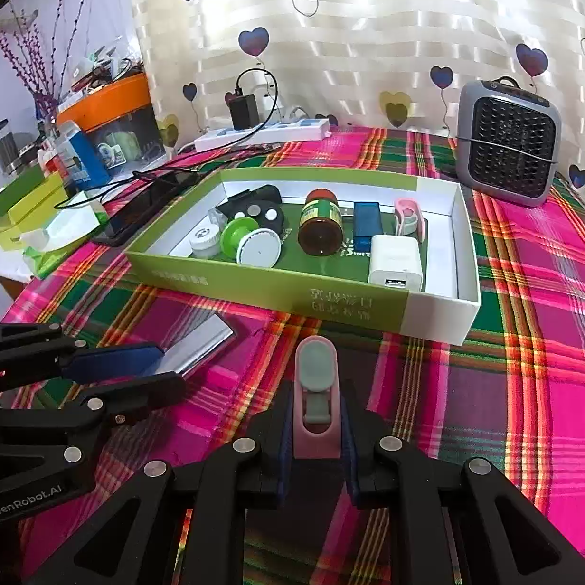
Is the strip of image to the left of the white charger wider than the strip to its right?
Yes.

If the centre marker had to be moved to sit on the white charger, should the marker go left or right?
Right.

